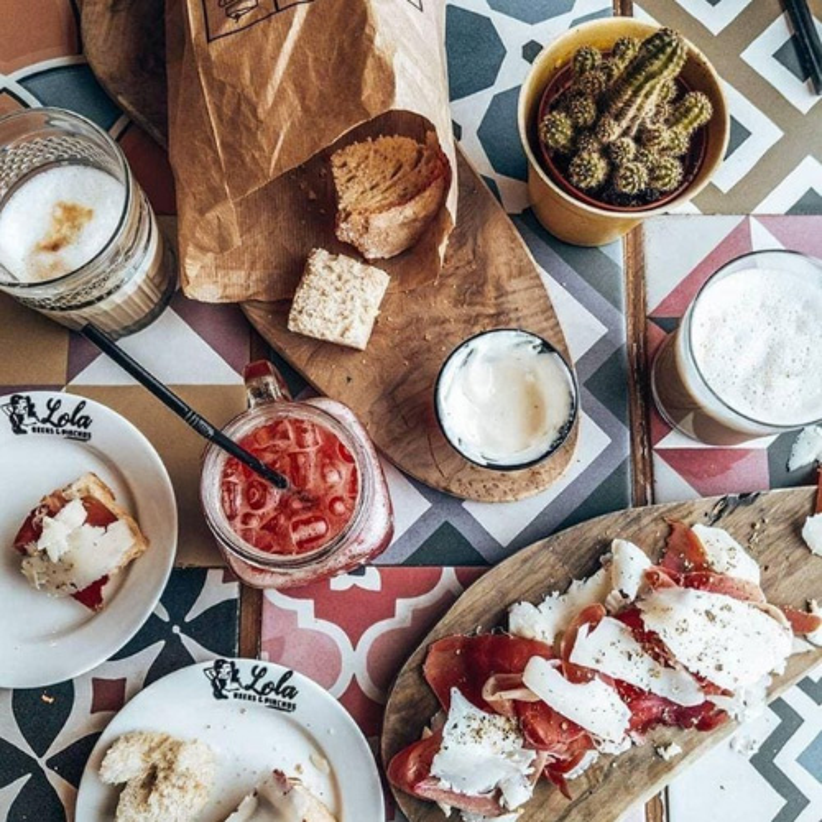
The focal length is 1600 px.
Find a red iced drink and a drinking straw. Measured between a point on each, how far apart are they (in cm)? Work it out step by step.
Red iced drink: pixel (311, 498), depth ~ 83.3 cm
Drinking straw: pixel (181, 406), depth ~ 82.4 cm
Difference across the image ~ 8.2 cm
Depth difference = 83.3 - 82.4 = 0.9 cm
Straight-line distance = sqrt(difference across the image**2 + depth difference**2) = sqrt(8.2**2 + 0.9**2) = 8.2 cm
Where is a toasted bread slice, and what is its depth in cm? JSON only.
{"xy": [58, 548], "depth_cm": 85.9}
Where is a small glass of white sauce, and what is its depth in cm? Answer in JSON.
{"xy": [505, 400], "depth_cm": 89.5}
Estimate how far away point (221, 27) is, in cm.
82.7
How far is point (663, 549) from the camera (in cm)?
90.0
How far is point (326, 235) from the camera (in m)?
0.91
